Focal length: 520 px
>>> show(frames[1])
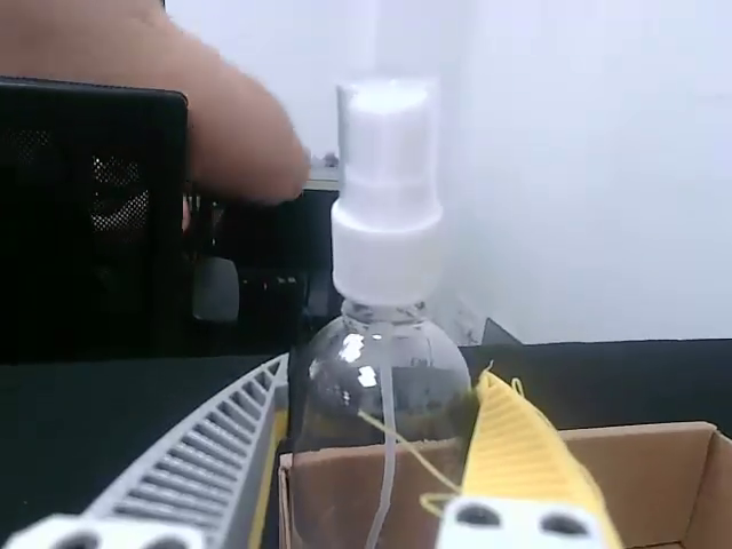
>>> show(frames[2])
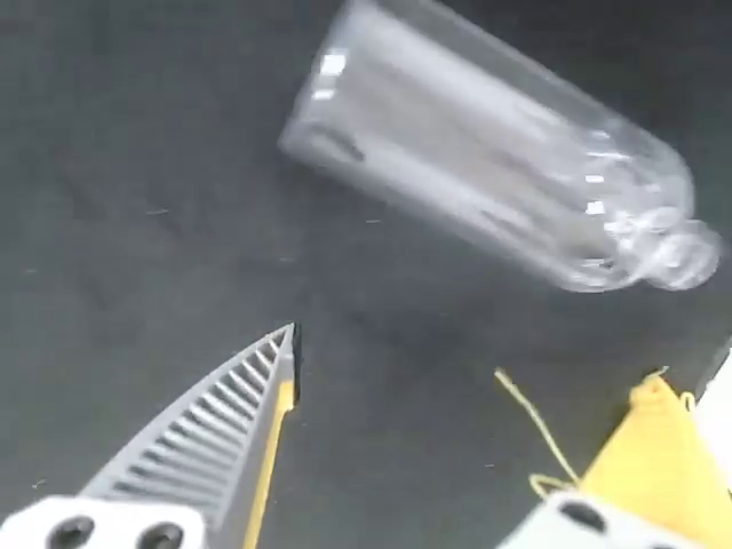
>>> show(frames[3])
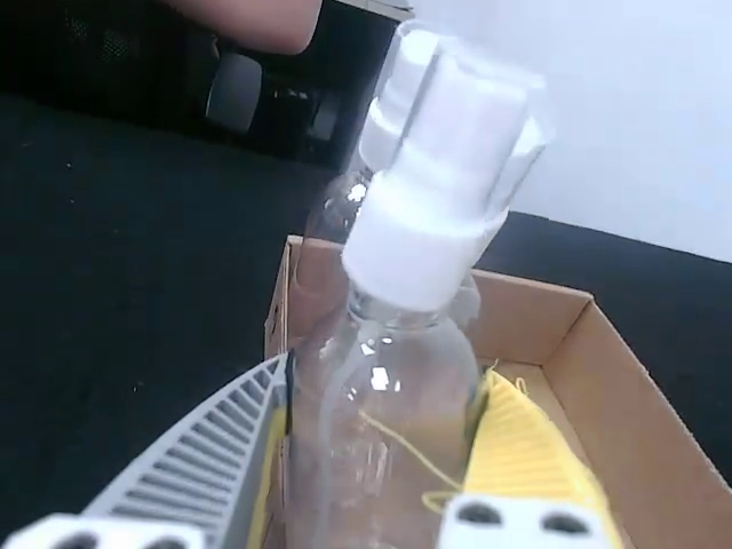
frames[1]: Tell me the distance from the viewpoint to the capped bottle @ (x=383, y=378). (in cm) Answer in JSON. {"result_cm": 10.7}
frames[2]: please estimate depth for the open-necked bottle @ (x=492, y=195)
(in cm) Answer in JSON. {"result_cm": 15.3}
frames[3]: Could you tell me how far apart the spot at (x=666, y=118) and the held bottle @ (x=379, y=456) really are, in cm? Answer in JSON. {"result_cm": 86.3}
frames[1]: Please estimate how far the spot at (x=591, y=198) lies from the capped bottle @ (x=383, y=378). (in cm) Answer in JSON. {"result_cm": 84.9}
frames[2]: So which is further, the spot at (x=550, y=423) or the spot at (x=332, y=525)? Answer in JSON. {"result": "spot at (x=332, y=525)"}
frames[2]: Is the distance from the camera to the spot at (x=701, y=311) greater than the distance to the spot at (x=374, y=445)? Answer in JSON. {"result": false}
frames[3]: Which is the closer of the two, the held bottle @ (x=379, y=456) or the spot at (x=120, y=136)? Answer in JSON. {"result": "held bottle @ (x=379, y=456)"}
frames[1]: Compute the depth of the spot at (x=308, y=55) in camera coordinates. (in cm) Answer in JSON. {"result_cm": 194.3}
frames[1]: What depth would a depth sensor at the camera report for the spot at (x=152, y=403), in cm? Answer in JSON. {"result_cm": 28.6}
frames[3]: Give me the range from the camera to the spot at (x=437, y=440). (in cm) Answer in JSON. {"result_cm": 10.2}
